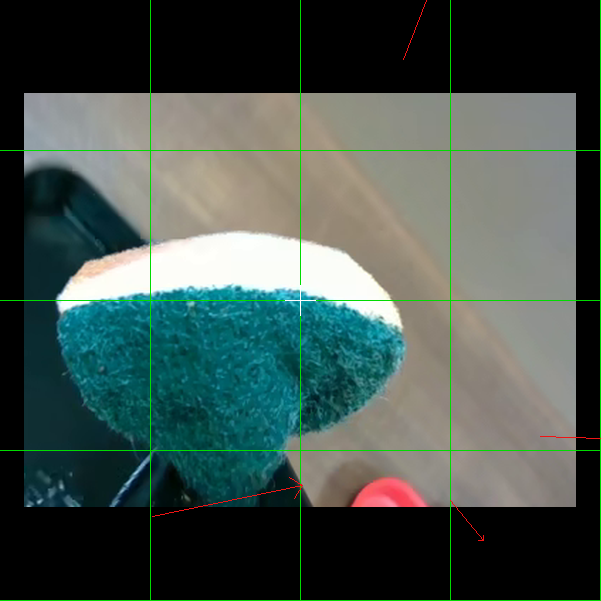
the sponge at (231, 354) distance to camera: 0.066 meters
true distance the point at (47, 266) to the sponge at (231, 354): 0.262 meters
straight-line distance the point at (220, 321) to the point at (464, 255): 0.488 meters
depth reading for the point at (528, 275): 0.494 meters
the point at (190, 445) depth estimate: 0.073 meters
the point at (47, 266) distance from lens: 0.277 meters
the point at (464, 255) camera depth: 0.513 meters
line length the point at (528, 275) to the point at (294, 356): 0.481 meters
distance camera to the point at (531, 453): 0.554 meters
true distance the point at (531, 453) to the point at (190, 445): 0.571 meters
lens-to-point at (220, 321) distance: 0.064 meters
